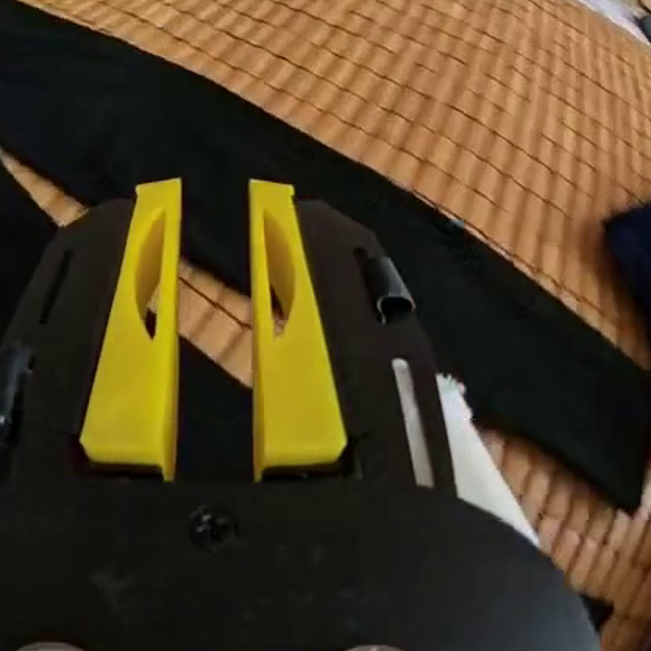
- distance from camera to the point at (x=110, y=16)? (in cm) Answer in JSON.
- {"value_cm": 30.6}
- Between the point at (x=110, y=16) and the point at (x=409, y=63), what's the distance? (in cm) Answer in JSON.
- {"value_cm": 29.4}
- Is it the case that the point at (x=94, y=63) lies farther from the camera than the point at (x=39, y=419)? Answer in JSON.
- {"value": true}
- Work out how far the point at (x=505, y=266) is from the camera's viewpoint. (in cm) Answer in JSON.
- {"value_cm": 28.8}
